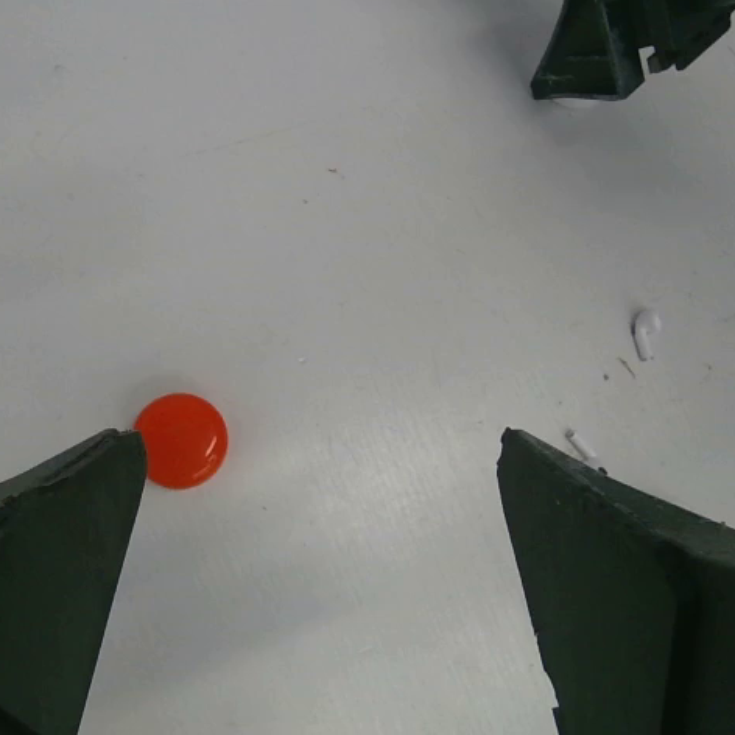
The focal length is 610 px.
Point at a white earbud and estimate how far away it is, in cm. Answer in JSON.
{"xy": [647, 326], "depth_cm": 37.8}
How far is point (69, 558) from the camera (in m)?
0.108
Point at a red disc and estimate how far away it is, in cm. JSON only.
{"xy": [182, 430], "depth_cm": 31.0}
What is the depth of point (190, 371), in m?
0.336
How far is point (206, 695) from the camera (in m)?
0.302
